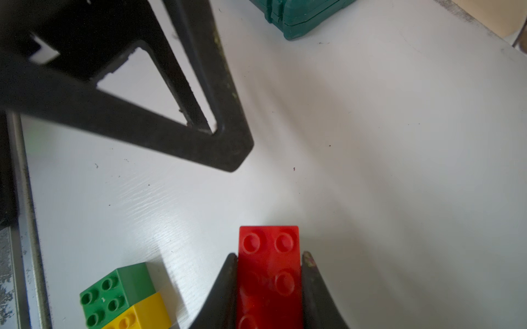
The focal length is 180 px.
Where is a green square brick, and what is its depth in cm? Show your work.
Pixel: (125, 287)
Endpoints: (104, 277), (126, 309)
Size in pixels = √((126 - 104)² + (309 - 277)²) = 39 px
Actual size ≈ 3.1 cm
Depth = focal length × actual size / size in pixels = 180 × 3.1 / 39 = 14.3 cm
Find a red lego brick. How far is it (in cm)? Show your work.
Pixel: (269, 282)
Endpoints: (237, 277), (300, 277)
Size in pixels = 300 - 237 = 63 px
Actual size ≈ 2.9 cm
Depth = focal length × actual size / size in pixels = 180 × 2.9 / 63 = 8.3 cm
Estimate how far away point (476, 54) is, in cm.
30.3
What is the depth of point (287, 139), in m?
0.242
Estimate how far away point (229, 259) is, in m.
0.089
